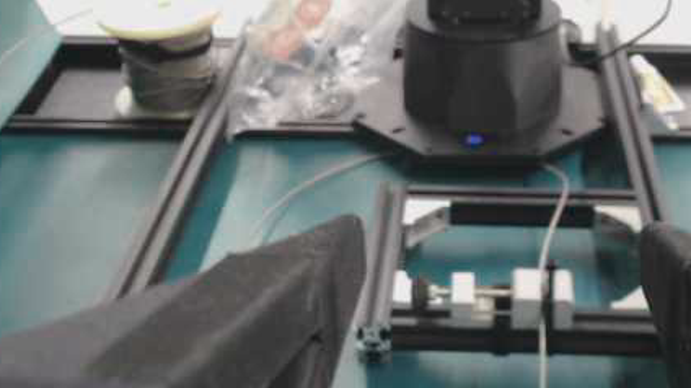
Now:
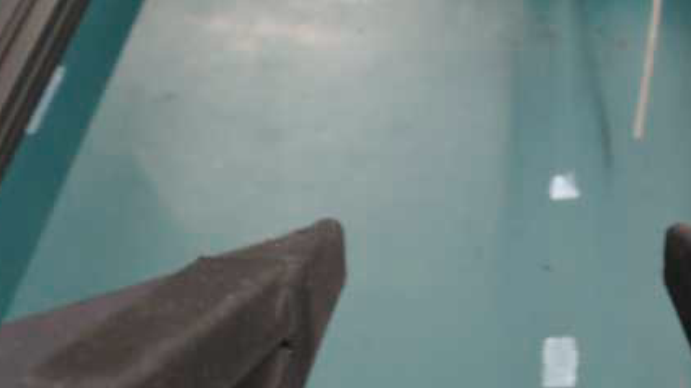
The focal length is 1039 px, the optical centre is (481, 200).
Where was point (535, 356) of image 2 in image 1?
out of view
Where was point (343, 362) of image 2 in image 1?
out of view
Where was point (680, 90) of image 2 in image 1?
out of view
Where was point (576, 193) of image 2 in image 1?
out of view
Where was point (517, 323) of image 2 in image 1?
out of view
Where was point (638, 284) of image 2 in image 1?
out of view
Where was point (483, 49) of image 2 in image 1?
out of view
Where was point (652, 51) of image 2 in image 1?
out of view
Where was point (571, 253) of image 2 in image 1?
out of view
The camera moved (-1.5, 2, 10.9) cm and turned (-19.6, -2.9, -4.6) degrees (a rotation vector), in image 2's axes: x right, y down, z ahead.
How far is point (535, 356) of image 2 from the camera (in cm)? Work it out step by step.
Same point in image 1: out of view, so can't triangulate
Depth ~ 32.5 cm
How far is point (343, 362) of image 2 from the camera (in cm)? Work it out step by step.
Same point in image 1: out of view, so can't triangulate
Depth ~ 31.9 cm
